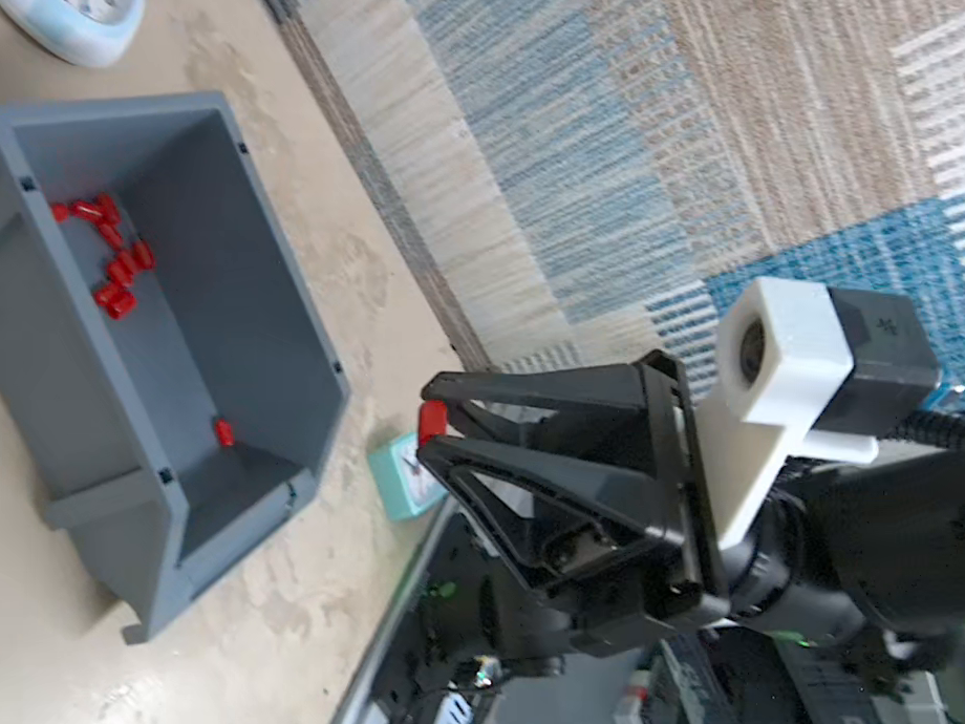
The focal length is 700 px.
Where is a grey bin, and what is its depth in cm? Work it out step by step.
Position in the image: (164, 502)
Endpoints: (33, 104), (253, 548)
Size in the image = √((253 − 33)² + (548 − 104)²) = 496 px
True size ≈ 25.1 cm
Distance from the camera = focal length × true size ÷ size in the image = 700 × 25.1 ÷ 496 = 35.4 cm
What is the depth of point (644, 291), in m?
0.71
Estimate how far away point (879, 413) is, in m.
0.20
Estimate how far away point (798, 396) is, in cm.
20.0
